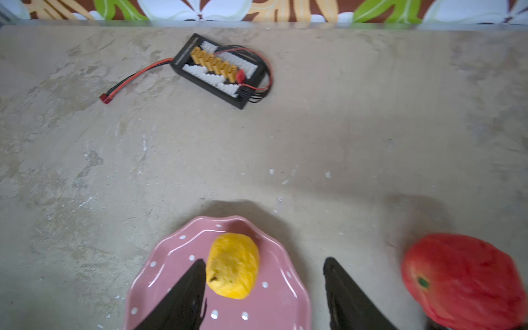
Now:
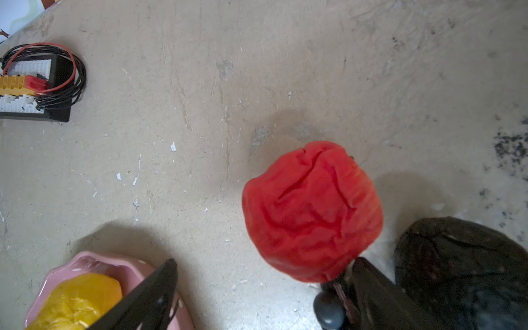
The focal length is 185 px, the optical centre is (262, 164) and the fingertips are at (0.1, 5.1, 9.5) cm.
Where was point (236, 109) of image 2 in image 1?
[389, 176]
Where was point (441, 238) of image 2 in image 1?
out of view
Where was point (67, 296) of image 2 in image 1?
[244, 248]
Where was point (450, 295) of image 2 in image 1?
out of view
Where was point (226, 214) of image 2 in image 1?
[357, 246]
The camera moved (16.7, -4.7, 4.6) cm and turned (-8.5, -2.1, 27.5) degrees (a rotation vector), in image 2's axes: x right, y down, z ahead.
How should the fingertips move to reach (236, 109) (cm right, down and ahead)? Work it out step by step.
In image 1: (389, 176)
Lens distortion: small
Corrected for the turn = (389, 176) rotated by (8.5, 2.1, -27.5) degrees = (387, 85)
Parallax in x = 387 - 236 = 151 px
Pixels from centre = 387 - 262 = 125 px
Depth = (focal length * move right - pixels from centre * move ahead) / parallax = (185 * 16.7 - 125 * 4.6) / 151 = (3089.5 - 575) / 151 = 2514.5 / 151 = 16.7 cm
Right of the camera ~ -2.4 cm
Down from the camera ~ -4.6 cm
From the fingertips = (right, down, depth) - fingertips = (-2.4, -4.6, 16.7) - (0.1, 5.1, 9.5) = (-2.5, -9.7, 7.2) cm
Between the fingers? no
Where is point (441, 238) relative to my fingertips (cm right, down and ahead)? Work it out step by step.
In image 1: out of view, so can't triangulate
Estimated depth ~ 9.5 cm
Right of the camera ~ 9.2 cm
Down from the camera ~ 3.5 cm
From the fingertips = (right, down, depth) - fingertips = (9.2, 3.5, 9.5) - (0.1, 5.1, 9.5) = (9.1, -1.6, 0.0) cm
Between the fingers? no
